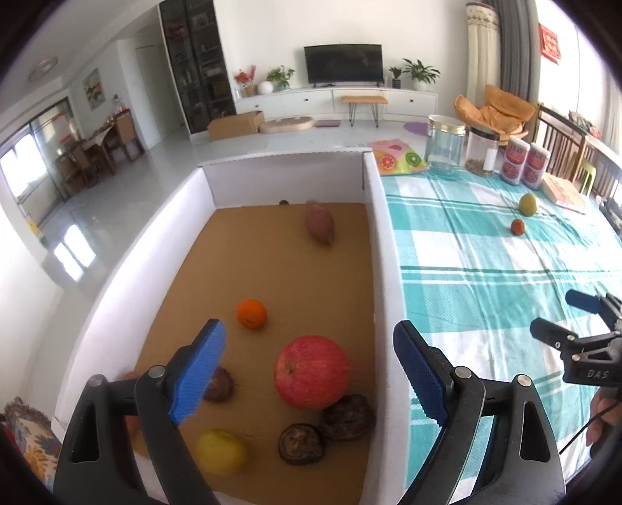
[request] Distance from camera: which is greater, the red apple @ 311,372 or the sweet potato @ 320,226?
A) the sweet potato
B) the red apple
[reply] A)
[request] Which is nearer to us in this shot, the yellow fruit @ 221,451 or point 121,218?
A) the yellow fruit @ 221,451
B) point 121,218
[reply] A)
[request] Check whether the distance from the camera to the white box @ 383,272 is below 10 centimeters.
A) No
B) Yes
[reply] A)
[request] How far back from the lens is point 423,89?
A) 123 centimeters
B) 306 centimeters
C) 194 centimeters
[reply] C)
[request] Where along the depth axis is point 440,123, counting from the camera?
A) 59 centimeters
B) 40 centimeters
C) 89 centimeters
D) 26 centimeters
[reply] B)
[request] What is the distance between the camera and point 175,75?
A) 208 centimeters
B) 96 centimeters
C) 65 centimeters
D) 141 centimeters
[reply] A)
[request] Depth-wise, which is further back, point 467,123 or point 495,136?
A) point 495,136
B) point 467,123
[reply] B)
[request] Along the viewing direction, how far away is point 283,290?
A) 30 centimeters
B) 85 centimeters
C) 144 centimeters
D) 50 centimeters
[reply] A)
